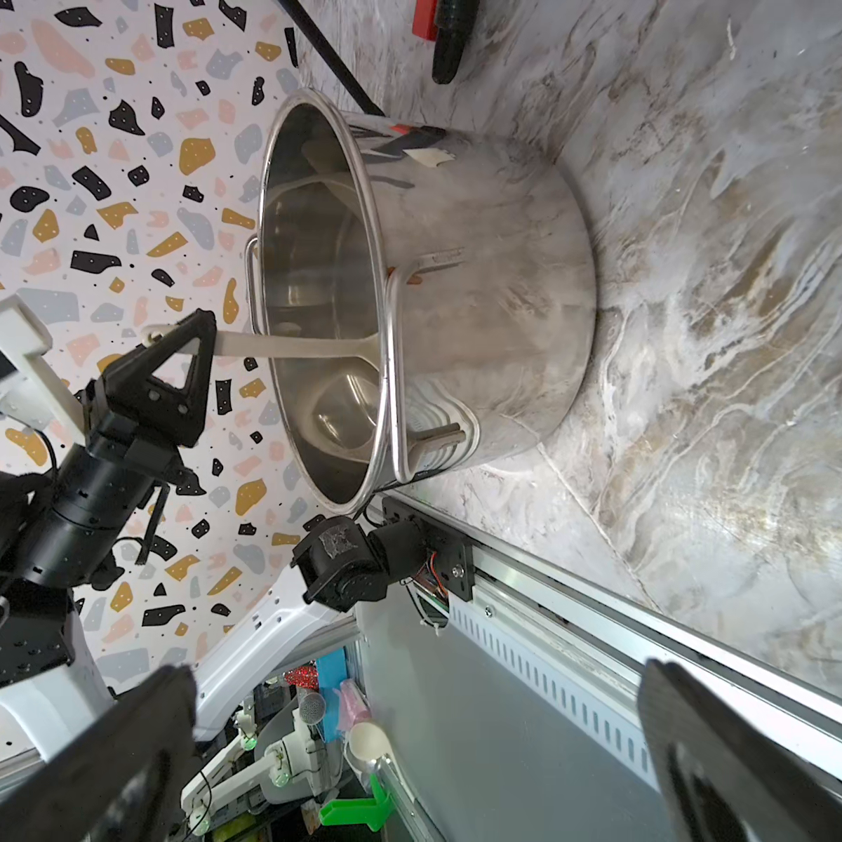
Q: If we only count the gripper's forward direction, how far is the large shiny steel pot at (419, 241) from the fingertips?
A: Approximately 19 cm.
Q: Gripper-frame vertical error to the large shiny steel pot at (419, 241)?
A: Up: 6 cm.
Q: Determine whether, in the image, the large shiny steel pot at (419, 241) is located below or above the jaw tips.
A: Above.
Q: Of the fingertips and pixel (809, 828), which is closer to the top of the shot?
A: The fingertips.
